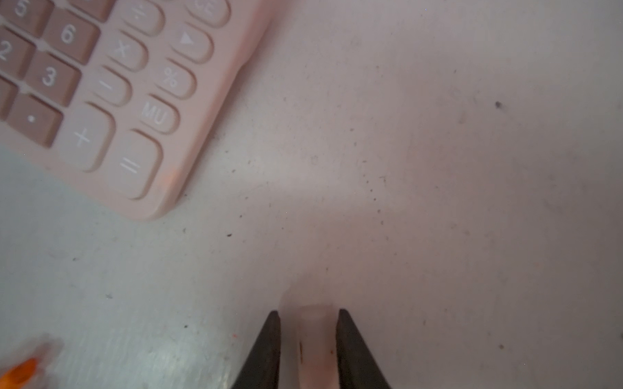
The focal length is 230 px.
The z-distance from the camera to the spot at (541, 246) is 105 mm.
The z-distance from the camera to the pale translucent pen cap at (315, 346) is 99 mm.
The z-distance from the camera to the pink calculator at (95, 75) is 85 mm.
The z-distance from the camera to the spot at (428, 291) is 102 mm.
